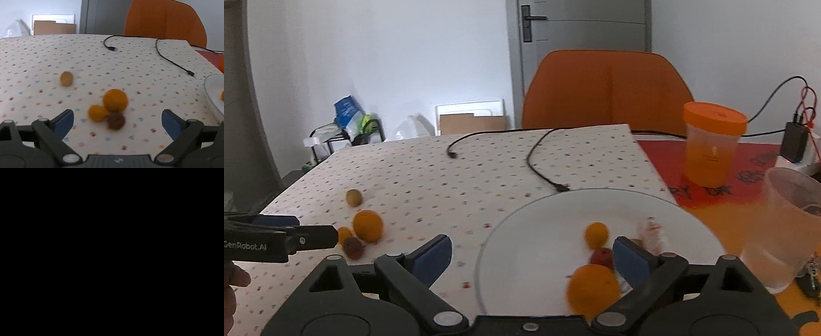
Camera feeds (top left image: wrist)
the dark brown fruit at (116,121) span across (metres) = 0.025
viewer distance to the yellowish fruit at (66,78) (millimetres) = 272
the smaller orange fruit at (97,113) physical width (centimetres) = 2.8
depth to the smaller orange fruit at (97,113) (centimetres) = 21.5
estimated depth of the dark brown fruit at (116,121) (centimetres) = 20.8
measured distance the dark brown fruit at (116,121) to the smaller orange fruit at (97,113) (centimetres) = 2.8
